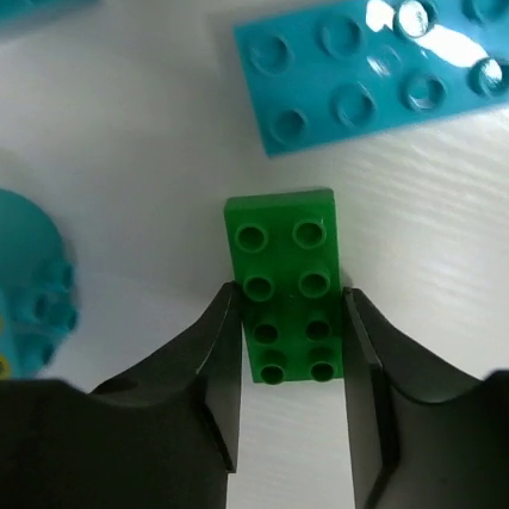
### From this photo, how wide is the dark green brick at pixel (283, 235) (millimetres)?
28

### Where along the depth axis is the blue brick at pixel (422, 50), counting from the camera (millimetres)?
104

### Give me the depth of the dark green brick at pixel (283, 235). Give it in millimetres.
131

